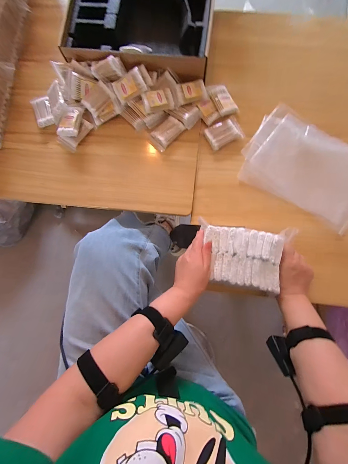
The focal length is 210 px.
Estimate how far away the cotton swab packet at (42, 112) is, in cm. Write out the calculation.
Opposite edges: (38, 98), (47, 126)
Actual size ≈ 8.0 cm
Size in the image = √((47 − 38)² + (126 − 98)²) = 29 px
Depth = focal length × actual size / size in the image = 210 × 8.0 / 29 = 57.9 cm
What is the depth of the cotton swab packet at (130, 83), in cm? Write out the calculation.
Opposite edges: (115, 94), (142, 77)
Actual size ≈ 7.8 cm
Size in the image = √((142 − 115)² + (94 − 77)²) = 32 px
Depth = focal length × actual size / size in the image = 210 × 7.8 / 32 = 51.2 cm
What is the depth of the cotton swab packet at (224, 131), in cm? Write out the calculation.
Opposite edges: (207, 141), (240, 126)
Actual size ≈ 9.1 cm
Size in the image = √((240 − 207)² + (141 − 126)²) = 36 px
Depth = focal length × actual size / size in the image = 210 × 9.1 / 36 = 53.1 cm
